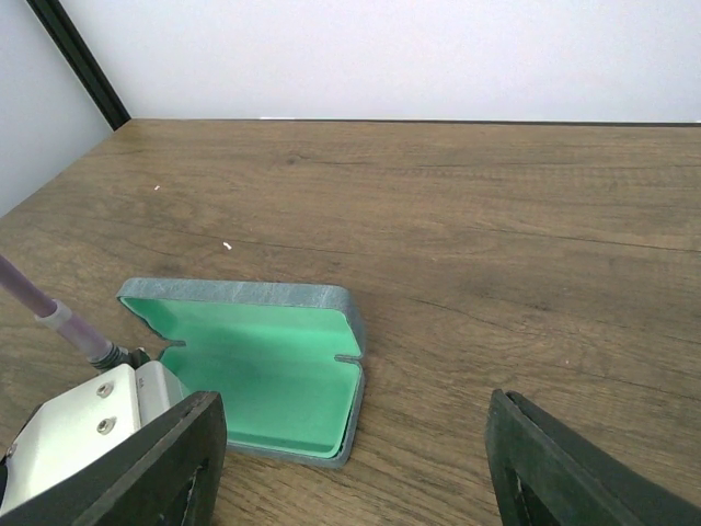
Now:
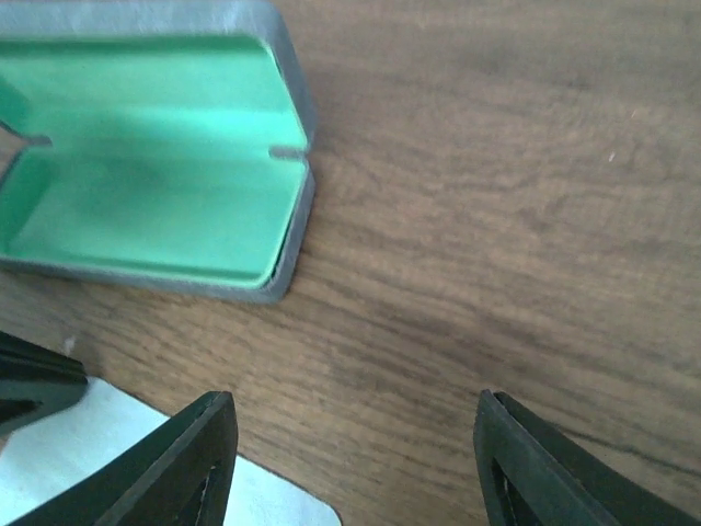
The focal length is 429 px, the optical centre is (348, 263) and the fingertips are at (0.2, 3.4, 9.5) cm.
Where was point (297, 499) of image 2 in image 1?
out of view
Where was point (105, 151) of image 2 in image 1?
[222, 352]
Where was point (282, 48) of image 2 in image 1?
[349, 312]
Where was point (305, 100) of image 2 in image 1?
[360, 331]
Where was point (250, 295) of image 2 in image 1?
[324, 462]
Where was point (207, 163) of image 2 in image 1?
[291, 362]
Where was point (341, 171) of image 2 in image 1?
[382, 368]
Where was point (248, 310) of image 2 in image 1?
[320, 473]
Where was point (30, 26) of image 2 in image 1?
[206, 296]
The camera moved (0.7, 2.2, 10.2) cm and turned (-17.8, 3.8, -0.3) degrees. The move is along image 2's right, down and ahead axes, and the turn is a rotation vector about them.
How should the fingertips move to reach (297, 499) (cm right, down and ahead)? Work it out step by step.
In image 1: out of view, so can't triangulate
Estimated depth ≈ 14.4 cm
Right of the camera = (x - centre x) · depth / focal length = (297 - 348) · 14.4 / 429 = -1.7 cm
Down from the camera = (y - centre y) · depth / focal length = (499 - 263) · 14.4 / 429 = 7.9 cm
Offset = (right, down, depth) - fingertips = (-1.7, 7.9, 14.4) - (0.2, 3.4, 9.5) = (-1.9, 4.5, 4.9) cm
Between the fingers? no
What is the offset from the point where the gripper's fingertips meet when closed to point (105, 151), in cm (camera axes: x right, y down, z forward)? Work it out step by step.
In image 1: (222, 352)
Lens distortion: small
Without the rotation = (222, 352) rotated by (17.8, -3.8, 0.3) degrees = (192, 217)
Disparity in x = 192 - 105 = 87 px
Pixels from centre = 192 - 348 = -156 px
Depth = (focal length · move right - pixels from centre · move ahead) / disparity = (429 · 0.7 - (-156) · 10.2) / 87 = (300.3 - (-1591.2)) / 87 = 1891.5 / 87 = 21.7 cm
Right of the camera = (x - centre x) · depth / focal length = (105 - 348) · 21.7 / 429 = -12.3 cm
Down from the camera = (y - centre y) · depth / focal length = (151 - 263) · 21.7 / 429 = -5.7 cm
Offset = (right, down, depth) - fingertips = (-12.3, -5.7, 21.7) - (0.2, 3.4, 9.5) = (-12.5, -9.1, 12.2) cm
Between the fingers? no
